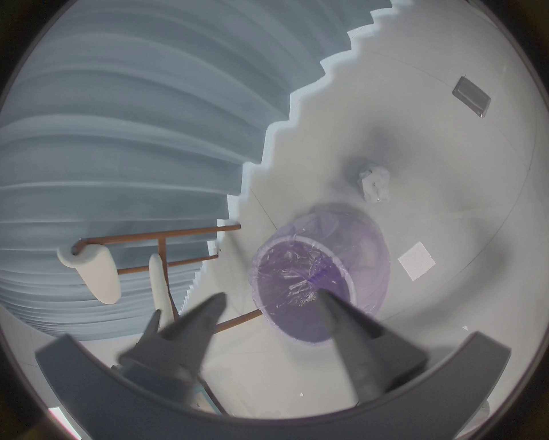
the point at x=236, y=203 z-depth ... 77.9 cm.
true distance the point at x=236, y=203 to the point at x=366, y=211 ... 61.7 cm.
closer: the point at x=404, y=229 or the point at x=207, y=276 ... The point at x=404, y=229.
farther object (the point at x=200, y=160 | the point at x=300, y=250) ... The point at x=200, y=160.
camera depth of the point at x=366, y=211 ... 37.5 cm.
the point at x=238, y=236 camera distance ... 77.7 cm.
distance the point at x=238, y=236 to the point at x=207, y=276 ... 59.3 cm.
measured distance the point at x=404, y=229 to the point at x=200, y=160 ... 71.8 cm.
